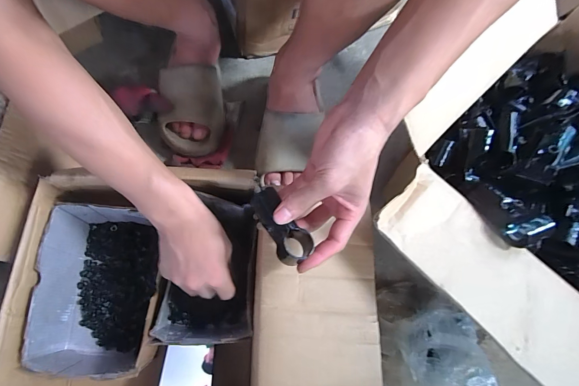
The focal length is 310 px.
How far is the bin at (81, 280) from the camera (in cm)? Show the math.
Endpoints: (89, 204), (89, 377)
True span ~ 24.5 cm
Span in the image = 377 - 204 = 173 px
Distance = focal length * true span / span in the image = 310 * 24.5 / 173 = 43.9 cm
